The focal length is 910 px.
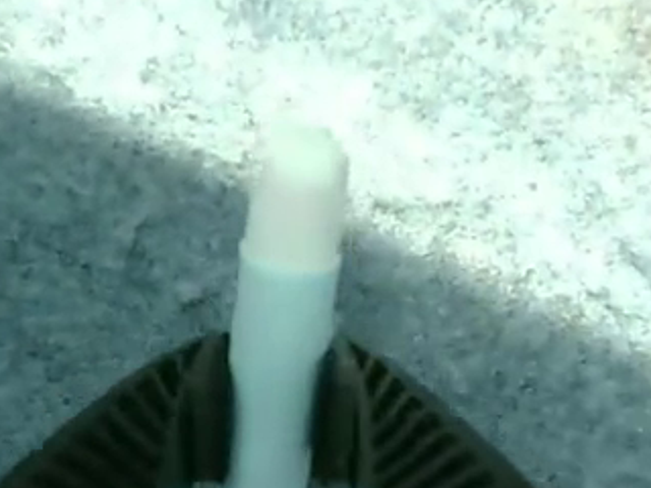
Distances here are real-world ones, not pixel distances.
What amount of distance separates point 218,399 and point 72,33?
79mm

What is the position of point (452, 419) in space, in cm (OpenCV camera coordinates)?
(1.5, 2.1, 11.0)

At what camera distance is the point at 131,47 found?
0.16 metres

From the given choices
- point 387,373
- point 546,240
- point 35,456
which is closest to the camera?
point 35,456

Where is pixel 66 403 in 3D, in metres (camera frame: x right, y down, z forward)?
(-0.051, 0.031, 0.182)

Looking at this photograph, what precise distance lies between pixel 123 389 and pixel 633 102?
0.10 metres

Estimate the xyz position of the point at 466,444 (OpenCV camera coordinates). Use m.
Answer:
(0.016, 0.023, 0.105)

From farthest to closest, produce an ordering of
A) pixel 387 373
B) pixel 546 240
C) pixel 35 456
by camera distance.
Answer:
pixel 546 240 → pixel 387 373 → pixel 35 456

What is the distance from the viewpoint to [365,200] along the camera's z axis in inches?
6.63

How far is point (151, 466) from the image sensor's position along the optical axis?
10.2 centimetres

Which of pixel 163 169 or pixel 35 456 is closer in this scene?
pixel 35 456

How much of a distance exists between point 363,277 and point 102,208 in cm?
5.0

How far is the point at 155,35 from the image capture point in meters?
0.16

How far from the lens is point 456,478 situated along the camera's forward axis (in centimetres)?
10.0

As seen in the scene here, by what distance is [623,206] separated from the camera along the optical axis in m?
0.17

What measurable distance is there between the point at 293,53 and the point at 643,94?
0.205 feet

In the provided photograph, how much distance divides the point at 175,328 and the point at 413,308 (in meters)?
0.05

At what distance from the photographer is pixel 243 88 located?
0.541 feet

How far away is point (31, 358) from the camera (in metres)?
0.18

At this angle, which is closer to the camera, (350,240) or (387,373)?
(387,373)

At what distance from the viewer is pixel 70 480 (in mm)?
97

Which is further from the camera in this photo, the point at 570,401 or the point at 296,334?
the point at 570,401

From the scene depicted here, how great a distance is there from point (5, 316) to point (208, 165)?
0.05m
